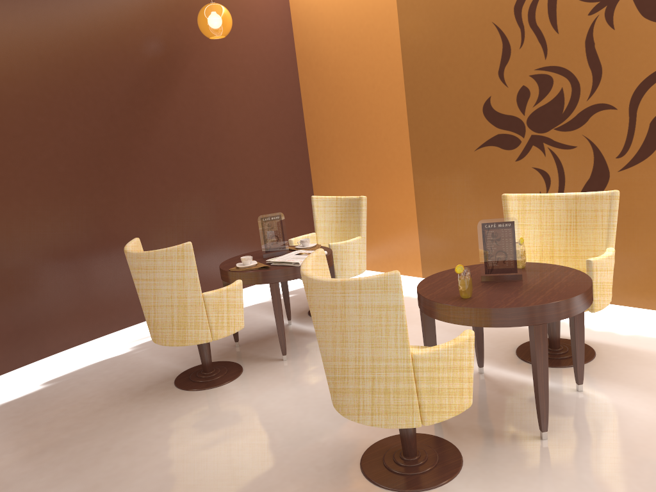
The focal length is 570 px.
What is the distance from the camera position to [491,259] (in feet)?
9.84

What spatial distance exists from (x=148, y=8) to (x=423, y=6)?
2430 mm

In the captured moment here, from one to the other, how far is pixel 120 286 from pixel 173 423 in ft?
6.60

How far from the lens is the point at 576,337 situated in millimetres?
3049

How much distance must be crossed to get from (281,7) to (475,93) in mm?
2575

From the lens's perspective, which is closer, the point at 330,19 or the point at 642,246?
the point at 642,246

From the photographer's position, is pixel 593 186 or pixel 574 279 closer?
pixel 574 279

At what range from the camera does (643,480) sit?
2333 mm

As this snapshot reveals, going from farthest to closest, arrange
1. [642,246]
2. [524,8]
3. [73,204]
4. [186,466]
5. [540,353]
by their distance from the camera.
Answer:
[73,204]
[524,8]
[642,246]
[186,466]
[540,353]

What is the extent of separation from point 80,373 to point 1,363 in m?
0.56

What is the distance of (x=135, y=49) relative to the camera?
5.01 m

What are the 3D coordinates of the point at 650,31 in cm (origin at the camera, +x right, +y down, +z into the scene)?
(202, -135, 357)

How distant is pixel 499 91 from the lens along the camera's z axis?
4449mm

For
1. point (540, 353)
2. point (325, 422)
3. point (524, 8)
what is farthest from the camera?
point (524, 8)

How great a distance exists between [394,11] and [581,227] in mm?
2617

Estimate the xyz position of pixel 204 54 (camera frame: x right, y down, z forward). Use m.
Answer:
(-1.20, -1.85, 5.49)

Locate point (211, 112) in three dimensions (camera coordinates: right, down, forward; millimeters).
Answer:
(-1146, -1310, 5570)

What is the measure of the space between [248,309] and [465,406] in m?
3.44

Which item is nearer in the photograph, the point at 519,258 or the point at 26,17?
the point at 519,258

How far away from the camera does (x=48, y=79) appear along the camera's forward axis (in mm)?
4478

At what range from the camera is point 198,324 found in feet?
11.7

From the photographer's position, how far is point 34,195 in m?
4.41

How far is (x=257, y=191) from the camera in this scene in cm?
599
